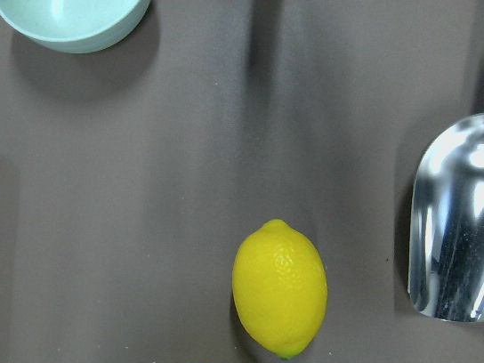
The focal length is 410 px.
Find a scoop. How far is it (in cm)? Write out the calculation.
Position in the image: (447, 209)
Endpoints: (446, 130), (446, 319)
Span in pixels = 319 - 130 = 189 px
Physical span: about 13.8 cm
Distance = focal length * physical span / span in pixels = 410 * 13.8 / 189 = 29.9 cm
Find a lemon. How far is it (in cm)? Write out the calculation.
Position in the image: (279, 275)
Endpoints: (239, 247), (320, 328)
Span in pixels = sqrt((320 - 239)^2 + (328 - 247)^2) = 115 px
Physical span: about 7.5 cm
Distance = focal length * physical span / span in pixels = 410 * 7.5 / 115 = 26.7 cm
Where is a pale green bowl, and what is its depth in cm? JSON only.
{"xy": [66, 26], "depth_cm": 36.3}
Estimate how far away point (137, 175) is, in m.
0.344
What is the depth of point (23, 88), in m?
0.365
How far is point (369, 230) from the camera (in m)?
0.321
